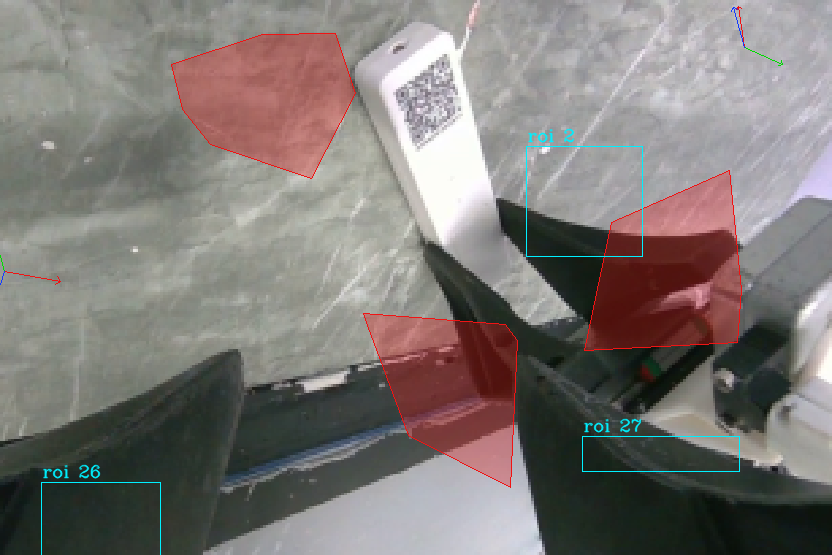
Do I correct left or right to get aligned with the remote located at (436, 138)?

right

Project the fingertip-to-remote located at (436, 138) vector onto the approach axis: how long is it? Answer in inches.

4

